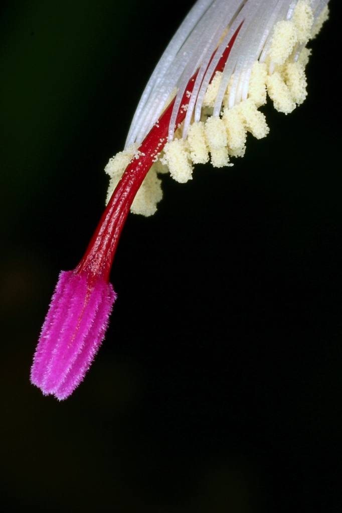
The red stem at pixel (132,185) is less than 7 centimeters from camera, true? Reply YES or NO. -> YES
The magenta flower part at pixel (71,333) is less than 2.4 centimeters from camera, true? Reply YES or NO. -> NO
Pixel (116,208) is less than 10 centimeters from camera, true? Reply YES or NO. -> YES
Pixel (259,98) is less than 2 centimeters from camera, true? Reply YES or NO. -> NO
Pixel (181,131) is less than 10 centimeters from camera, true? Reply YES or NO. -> YES
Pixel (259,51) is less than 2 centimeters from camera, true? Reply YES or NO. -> NO
